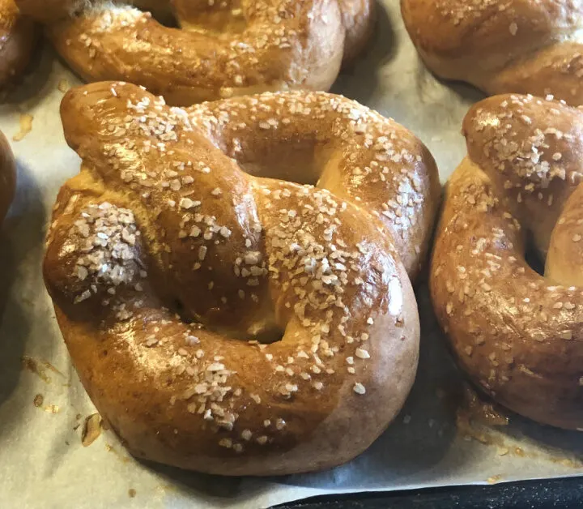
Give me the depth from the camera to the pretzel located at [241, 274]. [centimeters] 26.8 cm
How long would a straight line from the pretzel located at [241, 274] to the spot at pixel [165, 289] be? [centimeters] 2.4 cm
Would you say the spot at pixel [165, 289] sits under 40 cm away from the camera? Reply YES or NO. YES
